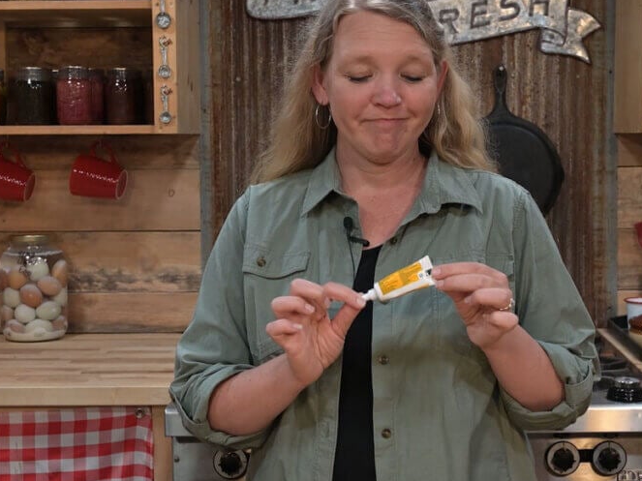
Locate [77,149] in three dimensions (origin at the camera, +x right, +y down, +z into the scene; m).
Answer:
(-0.63, -0.24, 2.53)

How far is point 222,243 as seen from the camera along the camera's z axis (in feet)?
4.54

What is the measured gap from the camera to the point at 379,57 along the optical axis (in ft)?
4.08

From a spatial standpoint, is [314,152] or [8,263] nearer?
[314,152]

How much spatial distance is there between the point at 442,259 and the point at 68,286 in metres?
1.51

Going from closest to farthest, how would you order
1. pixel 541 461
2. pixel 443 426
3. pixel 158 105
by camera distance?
pixel 443 426 < pixel 541 461 < pixel 158 105

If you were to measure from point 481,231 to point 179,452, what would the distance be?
2.88 feet

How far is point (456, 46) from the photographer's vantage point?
242 cm

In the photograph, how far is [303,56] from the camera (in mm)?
1385

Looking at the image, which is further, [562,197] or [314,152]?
[562,197]

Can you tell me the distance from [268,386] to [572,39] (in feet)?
5.01

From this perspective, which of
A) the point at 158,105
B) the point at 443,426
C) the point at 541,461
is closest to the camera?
the point at 443,426

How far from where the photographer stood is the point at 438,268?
1.14 meters

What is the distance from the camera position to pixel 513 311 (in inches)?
51.5

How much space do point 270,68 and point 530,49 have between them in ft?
2.20

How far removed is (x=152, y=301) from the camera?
8.37 ft

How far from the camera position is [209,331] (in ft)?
4.38

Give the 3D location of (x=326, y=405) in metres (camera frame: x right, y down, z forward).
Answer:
(0.01, 0.22, 1.28)

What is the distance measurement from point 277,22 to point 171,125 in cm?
44

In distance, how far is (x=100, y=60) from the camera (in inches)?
97.6

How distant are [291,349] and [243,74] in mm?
1423

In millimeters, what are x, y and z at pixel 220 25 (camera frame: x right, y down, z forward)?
(-259, -554, 2463)
